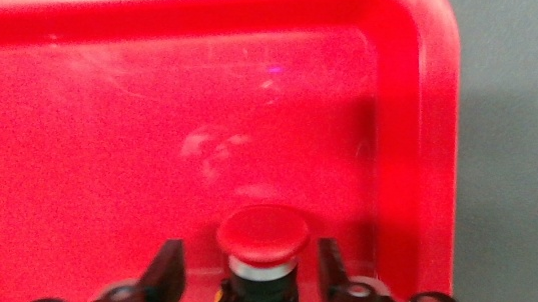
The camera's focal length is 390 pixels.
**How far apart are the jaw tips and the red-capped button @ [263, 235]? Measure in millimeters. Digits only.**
22

